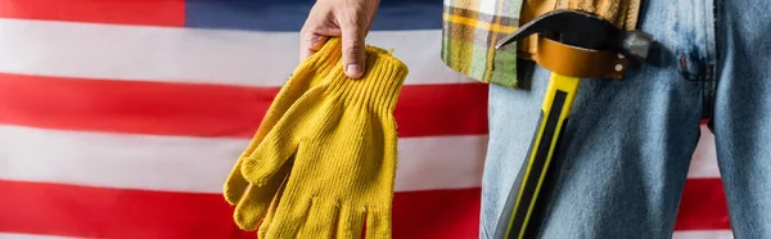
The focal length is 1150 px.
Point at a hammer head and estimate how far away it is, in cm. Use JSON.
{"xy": [584, 34], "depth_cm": 97.2}
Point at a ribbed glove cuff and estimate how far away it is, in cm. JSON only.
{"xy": [372, 80], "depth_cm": 114.5}
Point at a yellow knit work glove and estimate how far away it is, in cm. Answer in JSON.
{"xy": [280, 104], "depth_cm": 115.0}
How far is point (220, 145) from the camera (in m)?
1.62
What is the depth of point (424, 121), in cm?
164.1
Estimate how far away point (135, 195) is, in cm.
165.8
